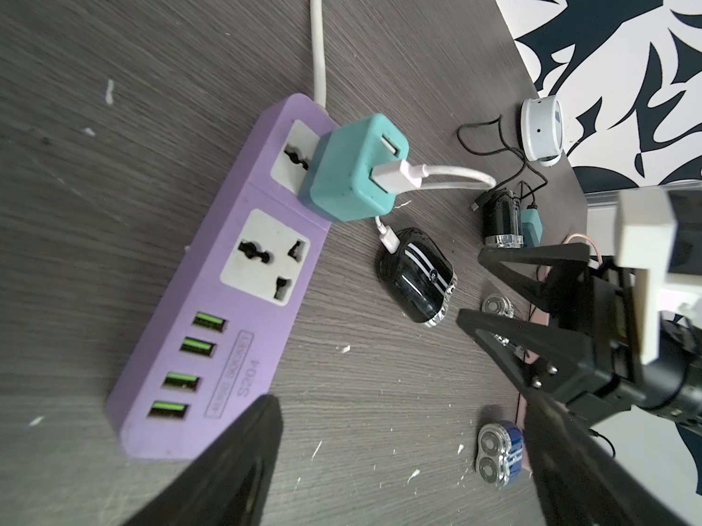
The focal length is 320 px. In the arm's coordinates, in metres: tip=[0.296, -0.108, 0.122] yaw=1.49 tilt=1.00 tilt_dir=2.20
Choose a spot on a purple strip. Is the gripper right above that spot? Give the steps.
Purple strip: at (211, 334)
Spot straight below the gripper: (397, 412)
Offset right in the picture ≈ -0.026 m
Offset up in the picture ≈ 0.017 m
Picture right, in the arm's axes = (cos(yaw), sin(yaw)) = (cos(1.49), sin(1.49)) = (0.081, 0.997)
Picture up, in the arm's axes = (-sin(yaw), cos(yaw)) = (-0.997, 0.081)
Move = offset right * picture right + offset up * picture up = -0.026 * (0.081, 0.997) + 0.017 * (-0.997, 0.081) = (-0.019, -0.025) m
New position = tip + move = (0.296, -0.108) + (-0.019, -0.025) = (0.277, -0.133) m
Distance to move = sqrt((-0.019)^2 + (-0.025)^2) = 0.031 m
Lined up (within 0.02 m)? 0.031 >= 0.02, so no
